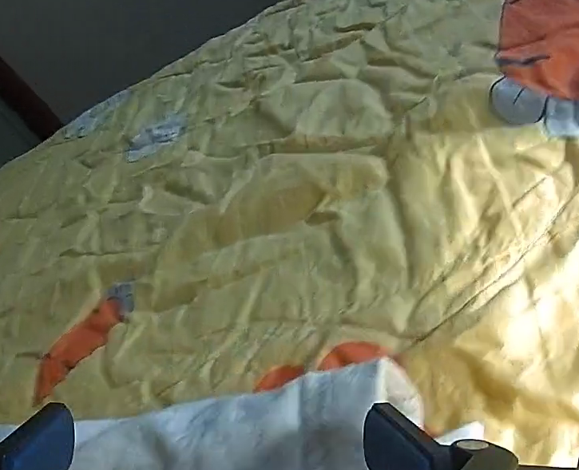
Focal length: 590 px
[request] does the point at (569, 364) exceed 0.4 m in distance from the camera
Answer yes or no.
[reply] No.
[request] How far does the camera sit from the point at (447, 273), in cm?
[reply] 24.0 cm.
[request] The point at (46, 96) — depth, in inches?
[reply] 61.8 in.
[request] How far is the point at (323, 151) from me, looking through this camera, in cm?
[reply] 35.4 cm.
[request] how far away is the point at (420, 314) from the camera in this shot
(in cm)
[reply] 23.1 cm.
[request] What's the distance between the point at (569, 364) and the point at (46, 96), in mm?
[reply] 1656 mm.
